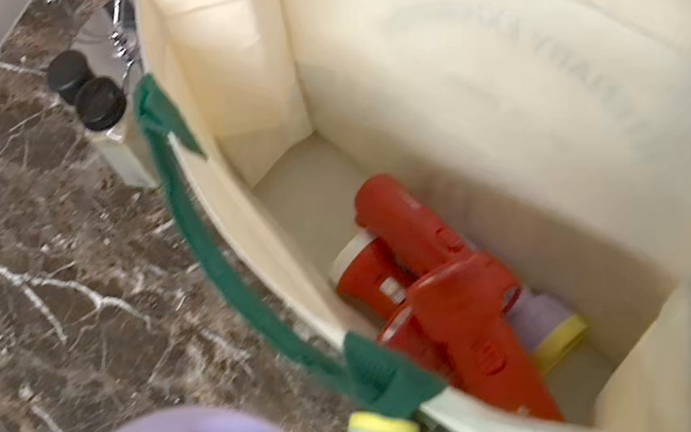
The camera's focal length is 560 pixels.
### is the spot at pixel x=203, y=65 closer than 20 centimetres to the camera
Yes or no?
No.

### How far off is the spot at pixel x=12, y=218 from whoever took this picture? Reply in plain English.
Estimated at 52.6 centimetres.

### Can you tell how far the spot at pixel x=358, y=268 is from the camera? Reply in plain English.
42.4 centimetres, roughly.

### If I'm looking through this camera, how far away is the spot at pixel x=625, y=212? Reply in plain English.
Somewhere near 35.0 centimetres.

### The spot at pixel x=185, y=422 and the spot at pixel x=331, y=150: which one is nearer to the camera? Reply in plain English.
Should be the spot at pixel x=185, y=422.

### Say how far the spot at pixel x=12, y=218 is from the spot at pixel x=625, y=212. Reply in plain English.
That's roughly 51.5 centimetres.

### Could you estimate how far the spot at pixel x=56, y=258 is from the camera? Reply in plain English.
It's roughly 50.0 centimetres from the lens.

